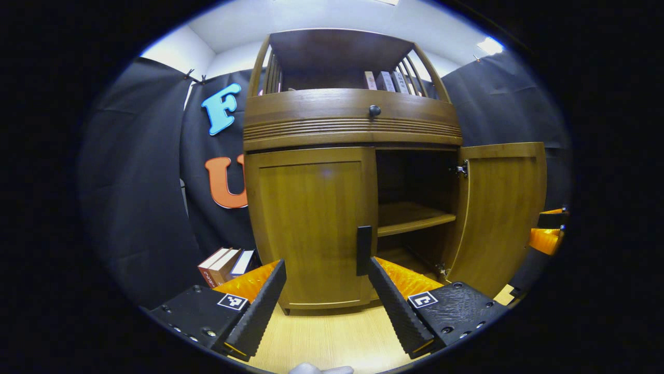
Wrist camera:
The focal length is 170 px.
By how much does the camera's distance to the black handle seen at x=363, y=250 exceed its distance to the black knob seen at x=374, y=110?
47 mm
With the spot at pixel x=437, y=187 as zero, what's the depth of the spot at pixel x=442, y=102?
-153 mm
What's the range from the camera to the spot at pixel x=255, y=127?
294 mm
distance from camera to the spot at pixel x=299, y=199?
325 mm
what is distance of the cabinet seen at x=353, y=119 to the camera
311 mm
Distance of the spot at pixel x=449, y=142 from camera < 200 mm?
no
